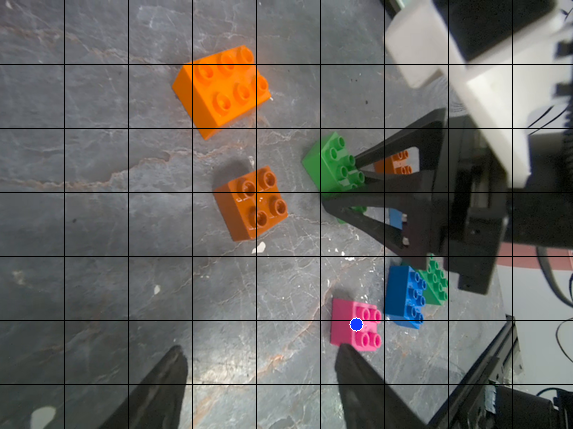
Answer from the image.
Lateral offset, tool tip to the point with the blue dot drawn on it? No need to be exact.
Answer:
Right 7cm.
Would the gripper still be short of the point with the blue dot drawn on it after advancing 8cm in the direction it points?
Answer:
Nope.
